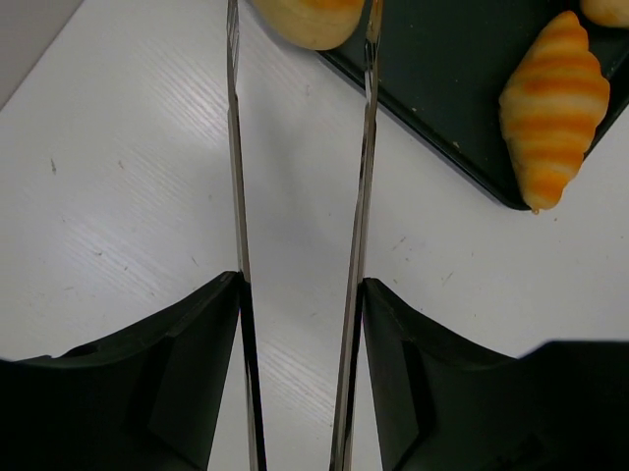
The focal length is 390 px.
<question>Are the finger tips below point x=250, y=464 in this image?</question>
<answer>No</answer>
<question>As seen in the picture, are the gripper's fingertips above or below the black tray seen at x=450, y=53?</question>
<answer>Below</answer>
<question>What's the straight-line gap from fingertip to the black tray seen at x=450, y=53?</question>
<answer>26.2 cm</answer>
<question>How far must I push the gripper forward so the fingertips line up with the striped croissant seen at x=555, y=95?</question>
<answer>18.4 cm</answer>
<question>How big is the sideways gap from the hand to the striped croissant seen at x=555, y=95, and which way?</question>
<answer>Right by 18.5 cm</answer>
